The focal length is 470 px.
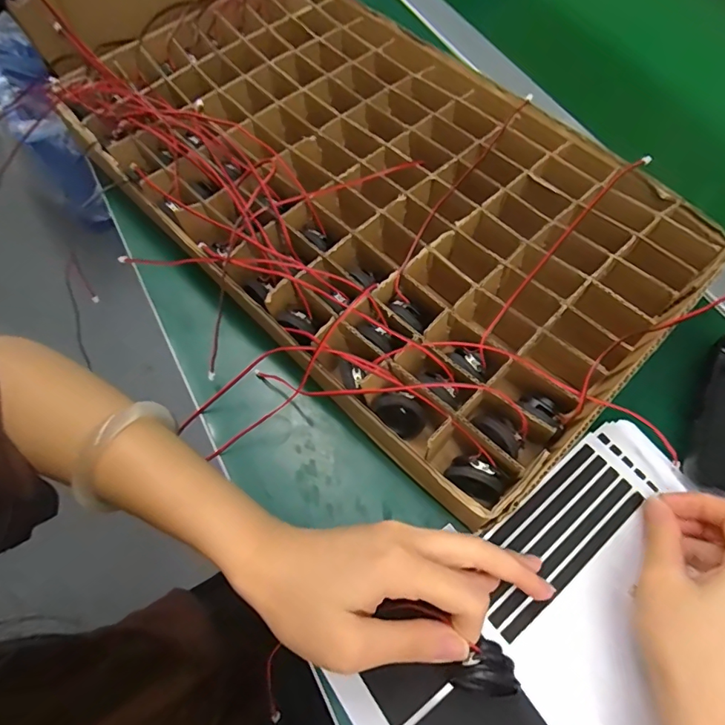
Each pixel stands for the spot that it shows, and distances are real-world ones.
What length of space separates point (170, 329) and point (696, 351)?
452 mm

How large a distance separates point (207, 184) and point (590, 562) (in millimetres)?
352

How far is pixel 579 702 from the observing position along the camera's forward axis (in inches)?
8.65

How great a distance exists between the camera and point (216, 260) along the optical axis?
0.294 meters

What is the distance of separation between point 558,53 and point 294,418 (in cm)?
113.5

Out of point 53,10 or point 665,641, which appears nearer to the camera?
point 665,641

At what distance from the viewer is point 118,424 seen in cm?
25.3

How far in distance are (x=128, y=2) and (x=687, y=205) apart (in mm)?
434

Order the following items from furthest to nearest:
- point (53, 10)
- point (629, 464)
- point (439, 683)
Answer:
point (53, 10)
point (629, 464)
point (439, 683)

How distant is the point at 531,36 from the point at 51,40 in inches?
39.79

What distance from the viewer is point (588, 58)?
3.313ft

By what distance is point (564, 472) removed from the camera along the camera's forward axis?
0.268m

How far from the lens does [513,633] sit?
0.236m

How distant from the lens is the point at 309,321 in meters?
0.288

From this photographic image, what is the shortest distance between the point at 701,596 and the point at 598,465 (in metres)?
0.086

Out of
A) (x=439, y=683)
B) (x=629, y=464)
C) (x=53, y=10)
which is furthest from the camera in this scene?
(x=53, y=10)

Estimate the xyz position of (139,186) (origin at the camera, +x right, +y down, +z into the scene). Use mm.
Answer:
(-150, -118, 323)

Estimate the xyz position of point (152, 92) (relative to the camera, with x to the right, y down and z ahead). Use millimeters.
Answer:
(-159, -205, 365)

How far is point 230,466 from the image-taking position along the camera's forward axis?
0.289 meters

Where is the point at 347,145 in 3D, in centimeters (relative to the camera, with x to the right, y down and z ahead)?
(-1.1, -16.7, 36.3)

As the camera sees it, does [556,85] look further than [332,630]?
Yes

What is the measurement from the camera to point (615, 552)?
24.8 centimetres
